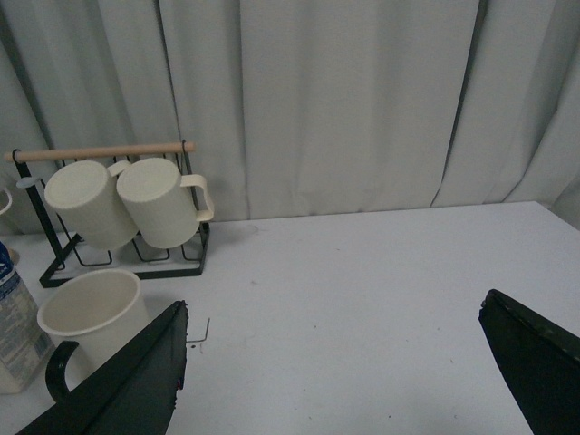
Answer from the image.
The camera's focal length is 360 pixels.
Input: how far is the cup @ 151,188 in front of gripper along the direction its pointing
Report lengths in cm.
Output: 31.0 centimetres
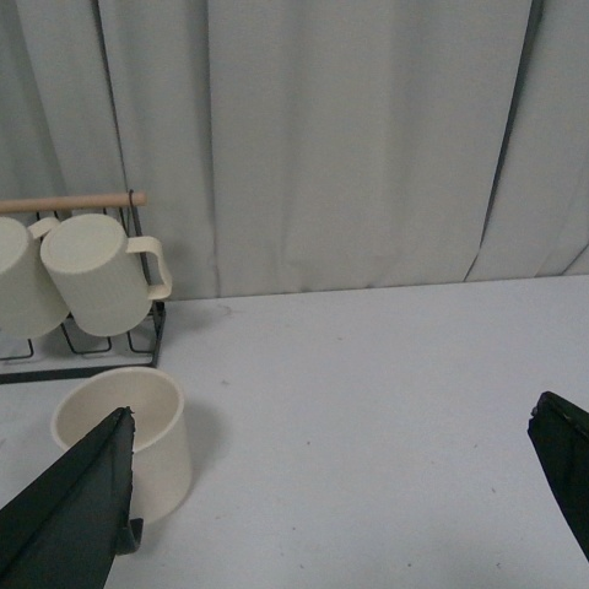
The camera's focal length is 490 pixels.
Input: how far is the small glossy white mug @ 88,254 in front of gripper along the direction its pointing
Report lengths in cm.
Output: 31.0 centimetres
